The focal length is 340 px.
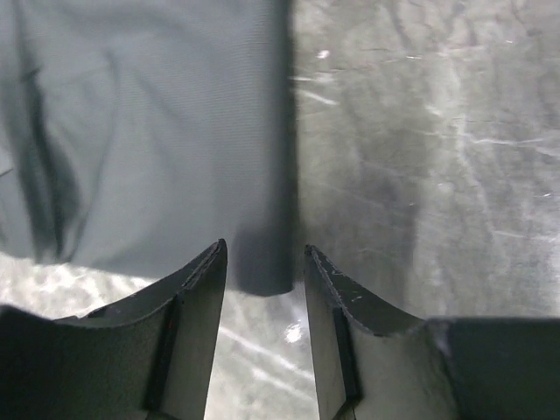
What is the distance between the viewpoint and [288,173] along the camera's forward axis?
0.523 feet

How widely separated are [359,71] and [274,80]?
0.04 m

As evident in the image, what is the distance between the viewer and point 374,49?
0.456 feet

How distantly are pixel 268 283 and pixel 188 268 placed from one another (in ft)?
0.20

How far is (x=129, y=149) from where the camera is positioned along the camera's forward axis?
0.20m

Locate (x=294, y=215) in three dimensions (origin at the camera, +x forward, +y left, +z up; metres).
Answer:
(0.162, -0.007, -0.002)

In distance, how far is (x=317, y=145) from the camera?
15.4 centimetres

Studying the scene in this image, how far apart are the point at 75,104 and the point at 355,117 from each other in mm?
177

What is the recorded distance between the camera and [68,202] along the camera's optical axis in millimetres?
226

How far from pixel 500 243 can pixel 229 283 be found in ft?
0.40

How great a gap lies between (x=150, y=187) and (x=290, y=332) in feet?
0.37

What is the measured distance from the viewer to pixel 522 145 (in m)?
0.12

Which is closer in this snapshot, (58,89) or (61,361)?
(61,361)

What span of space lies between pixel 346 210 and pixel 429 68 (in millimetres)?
64

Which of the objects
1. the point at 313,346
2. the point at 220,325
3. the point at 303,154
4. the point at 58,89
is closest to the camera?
the point at 313,346

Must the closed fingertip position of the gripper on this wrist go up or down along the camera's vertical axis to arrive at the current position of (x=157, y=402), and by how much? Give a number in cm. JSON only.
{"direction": "down", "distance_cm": 2.3}

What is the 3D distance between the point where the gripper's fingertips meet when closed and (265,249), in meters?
0.01

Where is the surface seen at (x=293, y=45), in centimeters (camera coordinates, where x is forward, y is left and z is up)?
(15.6, -0.7, 7.6)

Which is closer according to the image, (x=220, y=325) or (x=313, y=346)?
(x=313, y=346)

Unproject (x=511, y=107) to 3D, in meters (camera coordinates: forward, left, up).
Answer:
(0.119, -0.082, 0.037)

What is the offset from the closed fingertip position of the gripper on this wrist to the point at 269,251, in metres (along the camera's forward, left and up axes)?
(0.013, -0.001, -0.001)

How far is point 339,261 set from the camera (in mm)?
153

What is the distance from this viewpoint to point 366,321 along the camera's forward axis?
0.231 feet

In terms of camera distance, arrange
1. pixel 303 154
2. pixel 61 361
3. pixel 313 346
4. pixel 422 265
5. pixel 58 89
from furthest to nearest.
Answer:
1. pixel 58 89
2. pixel 303 154
3. pixel 422 265
4. pixel 313 346
5. pixel 61 361

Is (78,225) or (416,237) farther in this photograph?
(78,225)

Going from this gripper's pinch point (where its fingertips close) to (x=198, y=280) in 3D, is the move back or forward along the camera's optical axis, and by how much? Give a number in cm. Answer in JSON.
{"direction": "back", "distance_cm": 4.9}

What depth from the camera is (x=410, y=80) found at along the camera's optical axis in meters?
0.13
